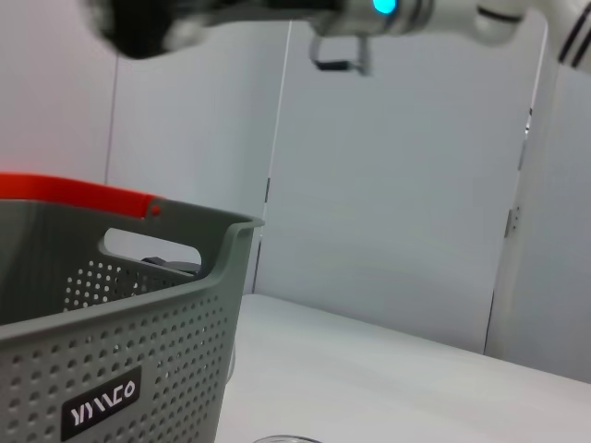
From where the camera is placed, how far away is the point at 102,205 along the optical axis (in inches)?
20.73

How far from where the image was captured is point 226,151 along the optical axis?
847 mm

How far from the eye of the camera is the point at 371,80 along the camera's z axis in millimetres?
914

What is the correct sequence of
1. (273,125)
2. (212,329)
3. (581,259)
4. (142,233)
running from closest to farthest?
(212,329)
(142,233)
(581,259)
(273,125)

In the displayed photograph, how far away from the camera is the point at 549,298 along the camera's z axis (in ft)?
2.767

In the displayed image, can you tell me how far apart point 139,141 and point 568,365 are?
2.251 ft

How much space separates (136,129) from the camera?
659mm

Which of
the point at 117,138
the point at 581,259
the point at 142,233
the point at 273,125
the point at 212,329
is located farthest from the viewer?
the point at 273,125

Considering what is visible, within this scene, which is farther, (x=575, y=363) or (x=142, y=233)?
(x=575, y=363)

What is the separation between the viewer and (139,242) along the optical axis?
70.5 cm

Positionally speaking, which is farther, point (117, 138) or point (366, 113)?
point (366, 113)

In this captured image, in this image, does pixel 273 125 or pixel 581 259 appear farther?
pixel 273 125

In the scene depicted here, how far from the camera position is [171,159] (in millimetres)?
729

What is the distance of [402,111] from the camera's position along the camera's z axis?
90.0 centimetres

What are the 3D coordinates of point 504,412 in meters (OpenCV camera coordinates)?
(0.240, 0.209, 0.634)

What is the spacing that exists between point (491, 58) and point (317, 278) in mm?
441

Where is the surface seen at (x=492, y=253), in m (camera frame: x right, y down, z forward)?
(0.310, 0.043, 0.865)

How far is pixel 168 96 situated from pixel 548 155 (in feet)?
1.804

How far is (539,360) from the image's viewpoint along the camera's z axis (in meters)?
0.853

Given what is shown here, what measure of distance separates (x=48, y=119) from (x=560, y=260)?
0.711 meters

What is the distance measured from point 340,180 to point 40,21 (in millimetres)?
536

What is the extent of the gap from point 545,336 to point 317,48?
0.579 meters

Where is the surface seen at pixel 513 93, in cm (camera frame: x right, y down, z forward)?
(33.4, -19.6, 84.4)
